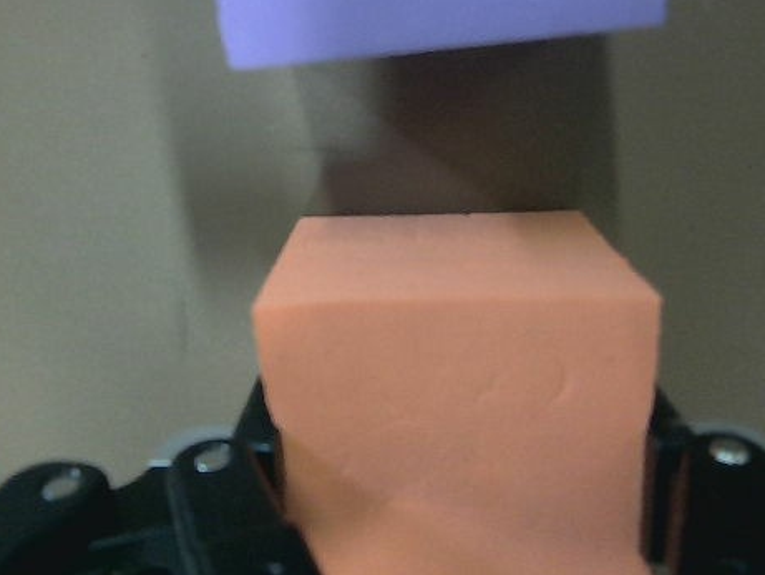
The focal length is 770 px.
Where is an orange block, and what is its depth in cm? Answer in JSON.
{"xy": [458, 363], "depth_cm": 11.7}
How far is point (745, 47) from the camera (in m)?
0.157
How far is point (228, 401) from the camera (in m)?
0.176
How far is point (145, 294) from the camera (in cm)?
17.3
